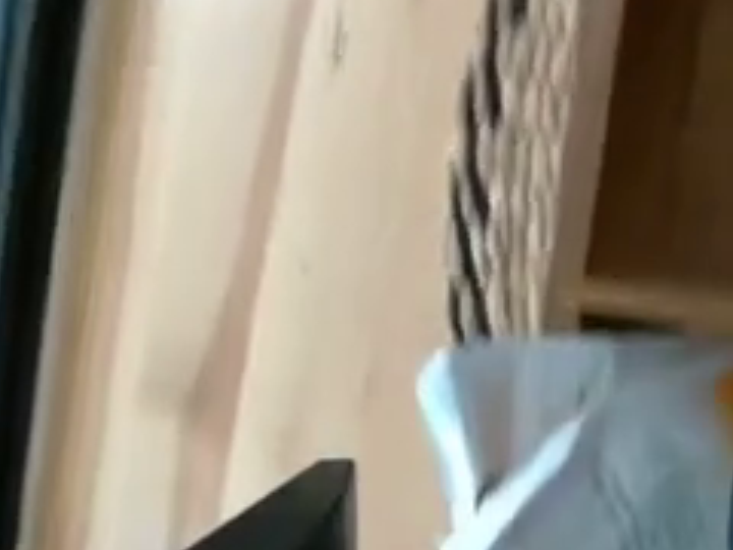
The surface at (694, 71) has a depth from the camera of 20.3 centimeters.
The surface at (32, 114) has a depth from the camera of 34.9 centimeters.
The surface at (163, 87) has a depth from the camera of 32.4 centimeters.
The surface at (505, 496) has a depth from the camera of 15.7 centimeters.
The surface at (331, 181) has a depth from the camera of 28.2 centimeters.
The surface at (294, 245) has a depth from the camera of 29.1 centimeters.
